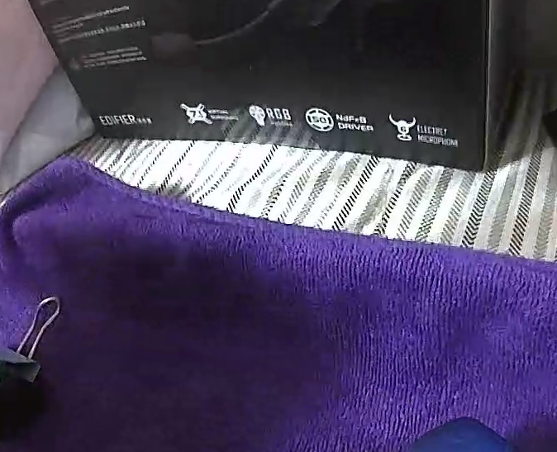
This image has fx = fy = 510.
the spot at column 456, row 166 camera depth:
7.3 inches
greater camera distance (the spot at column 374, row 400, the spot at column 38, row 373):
the spot at column 38, row 373
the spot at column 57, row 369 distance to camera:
7.0 inches
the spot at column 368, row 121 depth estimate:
7.5 inches
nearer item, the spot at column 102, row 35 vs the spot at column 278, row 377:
the spot at column 278, row 377
